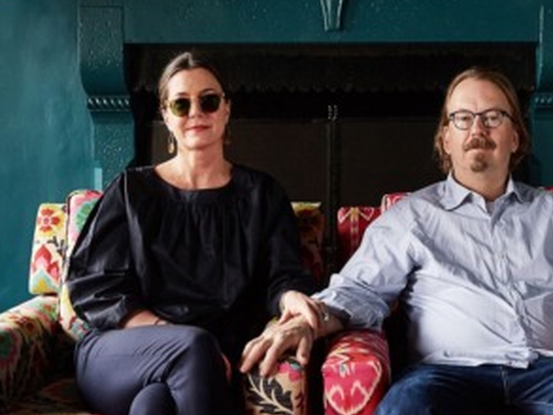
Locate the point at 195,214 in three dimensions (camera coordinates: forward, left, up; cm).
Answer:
(243, 19, -1)

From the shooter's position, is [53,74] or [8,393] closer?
[8,393]

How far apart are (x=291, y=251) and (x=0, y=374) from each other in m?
0.68

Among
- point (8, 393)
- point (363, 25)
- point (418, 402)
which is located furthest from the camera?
point (363, 25)

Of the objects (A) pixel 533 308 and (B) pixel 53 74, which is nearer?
(A) pixel 533 308

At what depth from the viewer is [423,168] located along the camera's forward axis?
3.51m

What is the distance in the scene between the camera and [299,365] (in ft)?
6.89

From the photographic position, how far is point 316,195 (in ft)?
11.6

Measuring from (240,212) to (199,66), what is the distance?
1.19 ft

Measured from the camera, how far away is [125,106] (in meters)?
3.48

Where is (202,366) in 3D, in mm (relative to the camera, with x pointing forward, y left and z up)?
(2078, 142, -312)

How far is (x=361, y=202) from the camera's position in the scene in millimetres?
3541

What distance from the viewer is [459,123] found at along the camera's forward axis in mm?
2411

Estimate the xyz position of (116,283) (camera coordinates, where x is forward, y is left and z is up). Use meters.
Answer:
(2.36, 0.36, -0.17)

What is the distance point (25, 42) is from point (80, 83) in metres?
0.24

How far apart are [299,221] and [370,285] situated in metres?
0.37

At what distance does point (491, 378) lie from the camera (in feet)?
7.06

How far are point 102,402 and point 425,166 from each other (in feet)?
5.37

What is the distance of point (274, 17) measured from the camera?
337 cm

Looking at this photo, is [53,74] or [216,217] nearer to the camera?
[216,217]

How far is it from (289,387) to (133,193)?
2.06 feet

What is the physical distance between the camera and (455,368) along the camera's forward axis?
2.18m

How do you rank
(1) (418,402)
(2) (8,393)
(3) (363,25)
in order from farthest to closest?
(3) (363,25), (2) (8,393), (1) (418,402)
